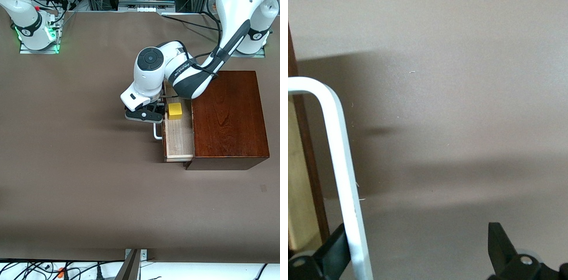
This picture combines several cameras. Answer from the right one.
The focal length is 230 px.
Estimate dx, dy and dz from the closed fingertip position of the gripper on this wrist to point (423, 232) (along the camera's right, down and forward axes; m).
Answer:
(-0.002, 0.053, 0.122)

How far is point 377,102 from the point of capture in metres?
0.271

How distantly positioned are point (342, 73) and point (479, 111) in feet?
0.552

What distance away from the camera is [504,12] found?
0.854 ft

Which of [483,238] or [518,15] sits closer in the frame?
[518,15]

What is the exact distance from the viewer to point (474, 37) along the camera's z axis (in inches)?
10.36

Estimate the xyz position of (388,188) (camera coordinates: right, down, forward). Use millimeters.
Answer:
(-48, 60, 280)

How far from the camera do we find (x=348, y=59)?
0.266 m

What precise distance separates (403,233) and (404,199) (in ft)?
0.146

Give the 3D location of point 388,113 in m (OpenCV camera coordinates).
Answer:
(-0.047, -0.031, 0.272)

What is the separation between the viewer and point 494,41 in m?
0.263

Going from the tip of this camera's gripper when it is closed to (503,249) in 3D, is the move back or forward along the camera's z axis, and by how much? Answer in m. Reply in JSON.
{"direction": "back", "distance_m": 0.050}

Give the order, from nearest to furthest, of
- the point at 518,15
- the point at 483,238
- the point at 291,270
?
the point at 291,270
the point at 518,15
the point at 483,238

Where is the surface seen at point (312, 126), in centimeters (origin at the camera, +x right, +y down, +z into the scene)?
(-13.7, -1.6, 27.3)

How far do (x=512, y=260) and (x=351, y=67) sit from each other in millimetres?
251

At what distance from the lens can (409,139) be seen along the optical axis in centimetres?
27.5

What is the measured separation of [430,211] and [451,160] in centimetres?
6.9

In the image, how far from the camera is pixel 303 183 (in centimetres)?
14.1

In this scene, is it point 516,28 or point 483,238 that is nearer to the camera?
point 516,28

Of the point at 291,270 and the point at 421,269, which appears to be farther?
the point at 421,269

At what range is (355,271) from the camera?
0.434 ft

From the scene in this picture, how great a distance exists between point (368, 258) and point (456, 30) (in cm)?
24.6

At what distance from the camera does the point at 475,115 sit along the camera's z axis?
0.272 metres

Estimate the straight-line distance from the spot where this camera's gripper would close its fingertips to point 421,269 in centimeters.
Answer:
16.4

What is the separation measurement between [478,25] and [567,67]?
11.8cm

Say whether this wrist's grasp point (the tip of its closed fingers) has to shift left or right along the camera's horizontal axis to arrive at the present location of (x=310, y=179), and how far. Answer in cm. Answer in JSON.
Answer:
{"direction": "left", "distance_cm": 7.3}

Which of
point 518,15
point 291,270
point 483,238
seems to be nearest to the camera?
point 291,270
